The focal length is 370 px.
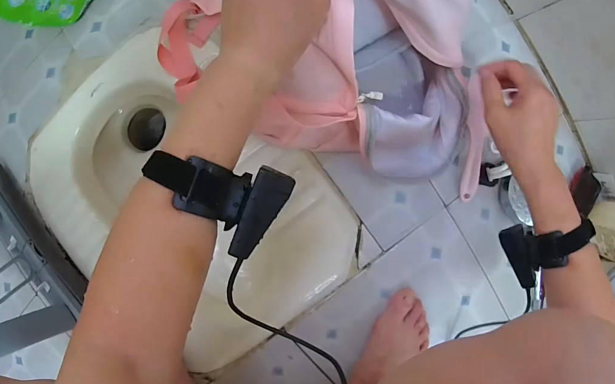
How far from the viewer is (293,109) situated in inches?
15.39

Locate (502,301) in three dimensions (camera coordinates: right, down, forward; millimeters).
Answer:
(330, 176, 542)

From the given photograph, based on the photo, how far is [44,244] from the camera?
0.45m

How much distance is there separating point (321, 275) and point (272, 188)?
276 millimetres

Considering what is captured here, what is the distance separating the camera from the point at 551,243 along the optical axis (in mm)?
307

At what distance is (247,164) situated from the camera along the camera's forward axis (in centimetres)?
49.4

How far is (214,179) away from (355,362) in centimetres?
39.7

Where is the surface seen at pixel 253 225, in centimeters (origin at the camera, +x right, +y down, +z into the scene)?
(-3.9, 2.4, 27.0)

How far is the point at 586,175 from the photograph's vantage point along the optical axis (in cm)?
52.9

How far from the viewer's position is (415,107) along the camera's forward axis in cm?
49.5

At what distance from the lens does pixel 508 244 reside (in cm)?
36.9

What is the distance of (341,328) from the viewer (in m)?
0.52

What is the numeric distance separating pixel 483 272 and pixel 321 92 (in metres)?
0.39

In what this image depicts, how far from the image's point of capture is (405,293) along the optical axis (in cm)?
51.3

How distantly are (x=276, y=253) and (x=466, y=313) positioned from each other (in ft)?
1.07

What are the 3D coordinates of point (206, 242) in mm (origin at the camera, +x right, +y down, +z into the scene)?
(-69, 32, 244)
